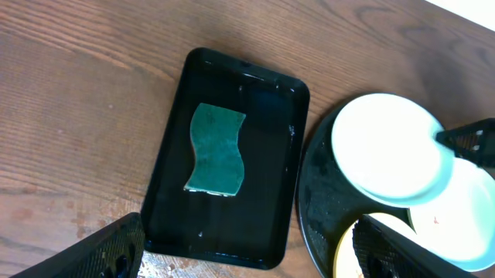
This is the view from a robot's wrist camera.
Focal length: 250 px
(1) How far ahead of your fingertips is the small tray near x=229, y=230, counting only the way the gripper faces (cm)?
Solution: approx. 19 cm
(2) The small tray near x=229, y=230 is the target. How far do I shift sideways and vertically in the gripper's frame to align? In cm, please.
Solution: left: 3 cm and down: 19 cm
